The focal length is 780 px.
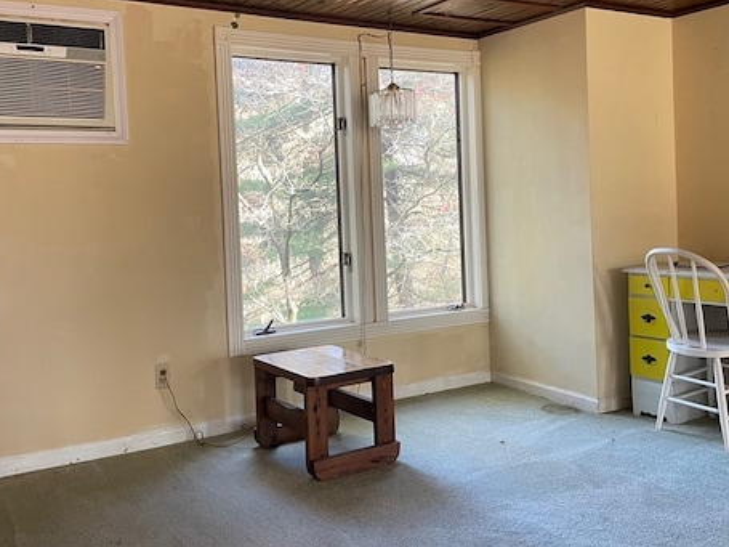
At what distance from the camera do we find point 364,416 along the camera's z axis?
11.9 feet

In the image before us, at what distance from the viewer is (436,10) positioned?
4.23 metres

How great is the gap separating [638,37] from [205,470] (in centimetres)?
321

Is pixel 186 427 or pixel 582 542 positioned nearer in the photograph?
pixel 582 542

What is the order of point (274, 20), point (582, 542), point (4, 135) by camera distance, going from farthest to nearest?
point (274, 20) → point (4, 135) → point (582, 542)

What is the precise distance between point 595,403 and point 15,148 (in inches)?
125

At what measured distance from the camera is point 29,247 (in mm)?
3553

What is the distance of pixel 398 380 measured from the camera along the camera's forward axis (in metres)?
4.61

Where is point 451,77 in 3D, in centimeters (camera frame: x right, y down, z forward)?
(54, -122, 482)

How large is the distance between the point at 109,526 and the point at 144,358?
1059mm

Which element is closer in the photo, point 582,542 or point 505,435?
point 582,542

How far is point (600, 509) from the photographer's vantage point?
2.93m

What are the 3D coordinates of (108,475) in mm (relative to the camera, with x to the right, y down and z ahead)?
(-1134, 891, 3501)

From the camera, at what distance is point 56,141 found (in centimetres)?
357

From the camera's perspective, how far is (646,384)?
4083 mm

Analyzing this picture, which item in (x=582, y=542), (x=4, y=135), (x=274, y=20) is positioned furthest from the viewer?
(x=274, y=20)

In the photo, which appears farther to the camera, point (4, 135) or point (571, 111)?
point (571, 111)

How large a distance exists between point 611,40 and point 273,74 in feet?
6.03

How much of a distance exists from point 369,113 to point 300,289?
3.51ft

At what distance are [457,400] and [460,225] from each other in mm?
1104

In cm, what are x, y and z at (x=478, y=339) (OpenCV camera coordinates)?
(72, 41, 492)

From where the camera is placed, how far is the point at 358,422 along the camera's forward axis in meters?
4.17

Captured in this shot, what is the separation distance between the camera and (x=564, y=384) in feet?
14.5
